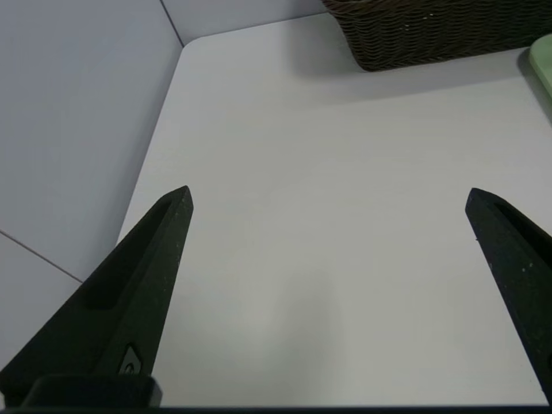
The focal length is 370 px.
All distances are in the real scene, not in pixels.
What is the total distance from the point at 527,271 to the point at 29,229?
1.115ft

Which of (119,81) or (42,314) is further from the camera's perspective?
(119,81)

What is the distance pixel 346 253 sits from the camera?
29.7 centimetres

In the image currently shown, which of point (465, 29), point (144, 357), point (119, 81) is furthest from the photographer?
point (119, 81)

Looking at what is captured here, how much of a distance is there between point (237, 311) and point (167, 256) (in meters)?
0.204

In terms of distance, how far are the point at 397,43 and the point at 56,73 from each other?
13.30 inches

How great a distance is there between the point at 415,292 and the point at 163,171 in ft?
0.937

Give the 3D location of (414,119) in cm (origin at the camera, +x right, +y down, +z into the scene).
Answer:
(14.0, -8.8, 36.4)

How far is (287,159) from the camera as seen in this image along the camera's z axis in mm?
375

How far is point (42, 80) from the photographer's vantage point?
332 millimetres

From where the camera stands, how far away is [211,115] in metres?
0.448

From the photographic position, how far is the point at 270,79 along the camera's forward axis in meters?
0.463

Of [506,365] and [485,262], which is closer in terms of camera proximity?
[506,365]

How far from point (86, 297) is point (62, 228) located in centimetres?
29.8

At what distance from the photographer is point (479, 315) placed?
244 millimetres

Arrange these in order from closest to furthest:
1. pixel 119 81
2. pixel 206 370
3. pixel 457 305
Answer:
pixel 457 305
pixel 206 370
pixel 119 81

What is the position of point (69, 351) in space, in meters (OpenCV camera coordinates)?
(-0.036, 0.025, 0.067)

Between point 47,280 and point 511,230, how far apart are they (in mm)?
340

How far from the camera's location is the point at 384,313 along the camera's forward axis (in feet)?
0.858

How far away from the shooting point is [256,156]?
0.388 metres

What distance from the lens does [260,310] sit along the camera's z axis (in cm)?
28.8

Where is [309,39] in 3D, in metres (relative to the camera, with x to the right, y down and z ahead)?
(0.045, -0.224, 0.495)

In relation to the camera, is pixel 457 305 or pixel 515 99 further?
pixel 515 99
